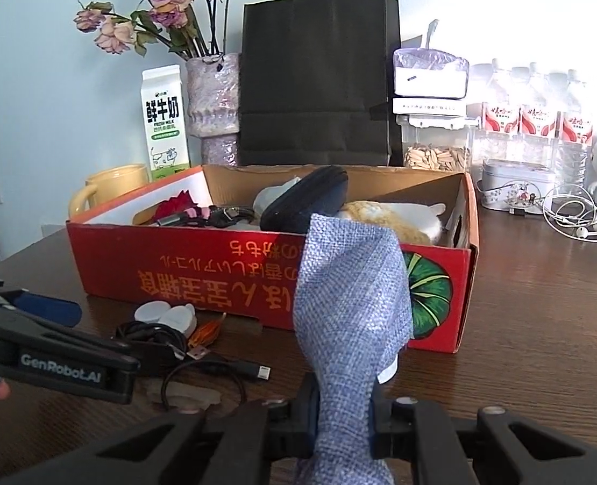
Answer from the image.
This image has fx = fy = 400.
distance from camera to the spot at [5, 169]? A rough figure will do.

50in.

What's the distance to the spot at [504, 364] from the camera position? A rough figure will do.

8in.

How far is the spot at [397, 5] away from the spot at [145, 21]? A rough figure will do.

18in.

